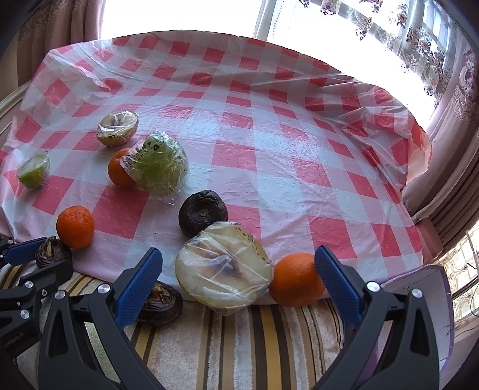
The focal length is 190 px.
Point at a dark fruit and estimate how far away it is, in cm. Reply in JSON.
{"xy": [203, 209], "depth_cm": 14.9}
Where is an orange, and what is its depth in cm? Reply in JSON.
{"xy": [296, 286], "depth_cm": 10.8}
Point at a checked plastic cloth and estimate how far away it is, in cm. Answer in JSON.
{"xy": [310, 154], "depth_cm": 29.0}
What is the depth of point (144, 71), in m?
0.384
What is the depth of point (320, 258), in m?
0.102
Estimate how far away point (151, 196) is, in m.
0.173
